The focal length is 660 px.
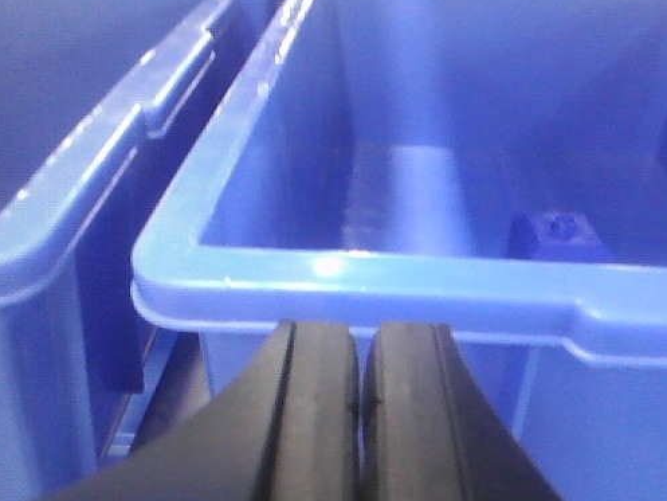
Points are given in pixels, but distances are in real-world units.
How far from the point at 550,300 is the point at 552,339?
0.036ft

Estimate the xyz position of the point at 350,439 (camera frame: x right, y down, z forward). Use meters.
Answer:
(0.002, 0.025, 0.089)

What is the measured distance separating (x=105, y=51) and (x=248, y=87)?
242 millimetres

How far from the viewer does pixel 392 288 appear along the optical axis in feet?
0.57

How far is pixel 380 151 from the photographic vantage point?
623 millimetres

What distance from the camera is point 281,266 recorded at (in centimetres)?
17.8

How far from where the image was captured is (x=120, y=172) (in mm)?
249

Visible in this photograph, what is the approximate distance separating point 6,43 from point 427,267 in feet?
1.40

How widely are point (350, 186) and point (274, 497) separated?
50.1cm

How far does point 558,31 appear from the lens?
0.57 m

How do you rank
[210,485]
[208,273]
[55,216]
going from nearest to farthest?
[210,485] → [208,273] → [55,216]

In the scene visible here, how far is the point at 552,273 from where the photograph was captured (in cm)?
17.9

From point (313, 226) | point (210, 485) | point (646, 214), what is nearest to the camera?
point (210, 485)

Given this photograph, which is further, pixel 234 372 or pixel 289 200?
pixel 289 200

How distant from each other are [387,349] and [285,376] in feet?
0.06

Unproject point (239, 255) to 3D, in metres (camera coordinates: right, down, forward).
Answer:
(-0.025, 0.001, 0.181)

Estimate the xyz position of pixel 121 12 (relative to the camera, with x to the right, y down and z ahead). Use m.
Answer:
(-0.150, -0.168, 0.467)

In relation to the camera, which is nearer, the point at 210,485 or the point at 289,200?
the point at 210,485

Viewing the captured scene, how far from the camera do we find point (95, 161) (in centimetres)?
23.2

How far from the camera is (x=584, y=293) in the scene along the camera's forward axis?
0.17 metres

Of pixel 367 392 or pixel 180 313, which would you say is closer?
pixel 367 392

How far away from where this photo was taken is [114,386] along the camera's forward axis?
292mm

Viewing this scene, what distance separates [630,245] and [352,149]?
0.26m
